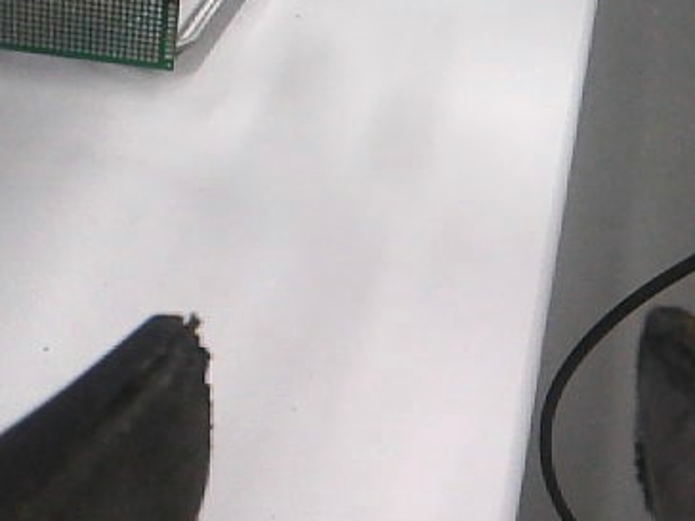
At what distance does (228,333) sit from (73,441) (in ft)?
0.84

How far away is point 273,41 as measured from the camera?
0.44 m

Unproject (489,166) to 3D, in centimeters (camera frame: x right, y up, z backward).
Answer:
(6.5, 4.3, -42.5)

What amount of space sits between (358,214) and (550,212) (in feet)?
0.30

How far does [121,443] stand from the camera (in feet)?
0.30

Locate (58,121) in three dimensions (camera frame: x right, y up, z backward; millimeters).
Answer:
(-114, 55, -377)

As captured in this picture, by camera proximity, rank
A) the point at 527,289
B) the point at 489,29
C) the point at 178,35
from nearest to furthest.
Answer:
1. the point at 527,289
2. the point at 178,35
3. the point at 489,29

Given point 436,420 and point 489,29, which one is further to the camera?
point 489,29

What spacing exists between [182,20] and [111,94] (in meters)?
0.06

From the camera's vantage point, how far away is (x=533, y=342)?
37.4 cm

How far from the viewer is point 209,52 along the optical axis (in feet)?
1.38

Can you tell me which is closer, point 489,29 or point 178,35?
point 178,35

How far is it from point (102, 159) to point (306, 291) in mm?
96

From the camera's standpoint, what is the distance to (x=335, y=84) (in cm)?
43.0

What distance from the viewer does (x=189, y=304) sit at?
34.4cm

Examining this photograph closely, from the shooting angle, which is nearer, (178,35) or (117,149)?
(117,149)

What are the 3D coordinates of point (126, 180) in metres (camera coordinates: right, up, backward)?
(-0.085, 0.031, -0.369)

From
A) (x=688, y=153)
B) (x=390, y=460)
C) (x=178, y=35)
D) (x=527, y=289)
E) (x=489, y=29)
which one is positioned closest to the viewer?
(x=390, y=460)

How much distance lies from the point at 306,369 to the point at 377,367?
1.04 inches

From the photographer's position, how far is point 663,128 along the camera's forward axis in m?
1.67

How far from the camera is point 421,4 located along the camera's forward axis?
484 millimetres

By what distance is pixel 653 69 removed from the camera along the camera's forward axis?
176.6cm
